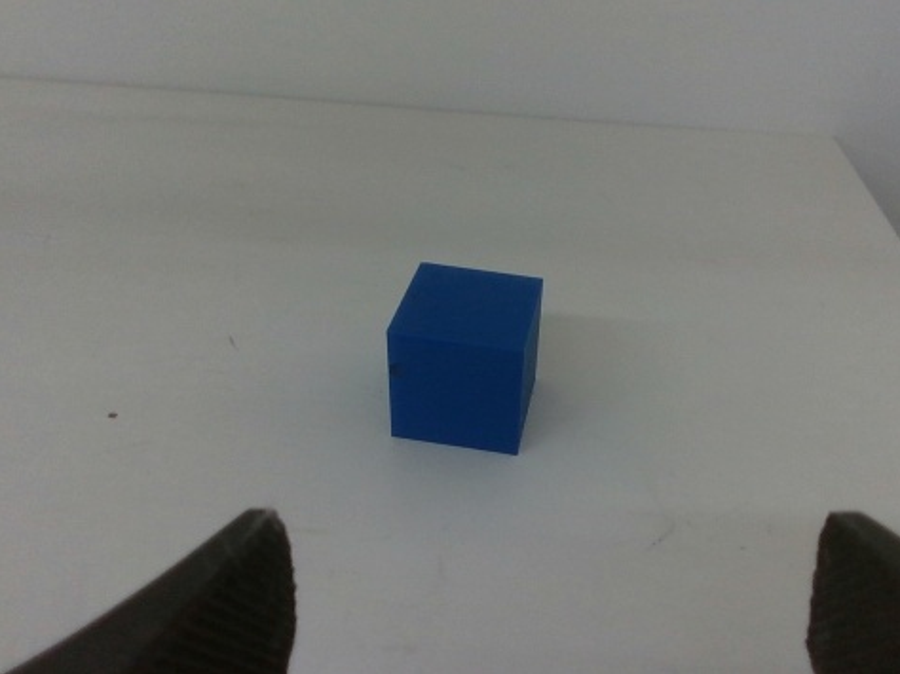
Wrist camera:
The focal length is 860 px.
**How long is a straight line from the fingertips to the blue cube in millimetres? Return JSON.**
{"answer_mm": 184}

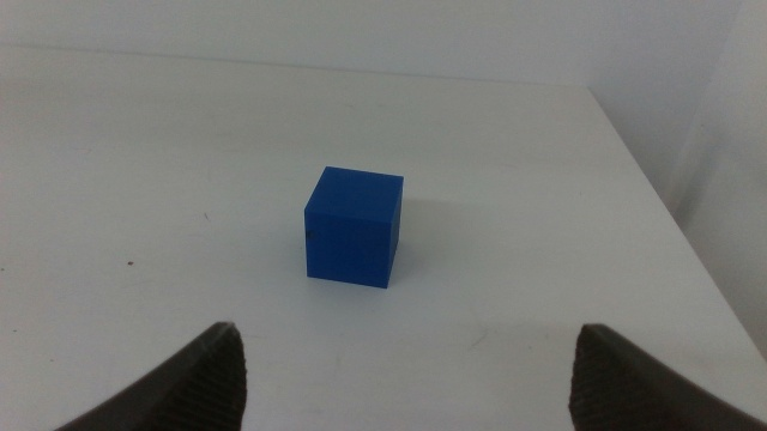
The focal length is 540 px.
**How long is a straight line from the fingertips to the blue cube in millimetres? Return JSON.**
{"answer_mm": 184}

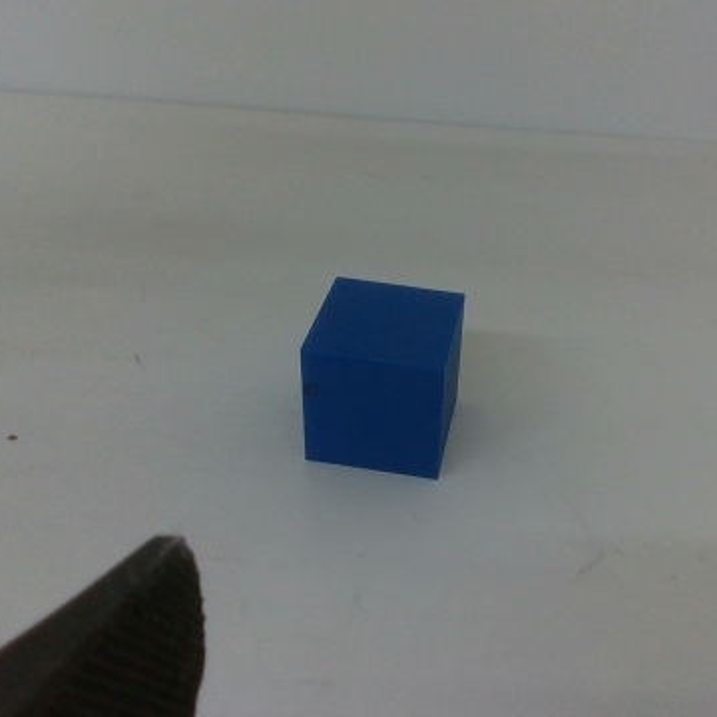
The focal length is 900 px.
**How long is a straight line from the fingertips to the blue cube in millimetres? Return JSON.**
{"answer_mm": 185}

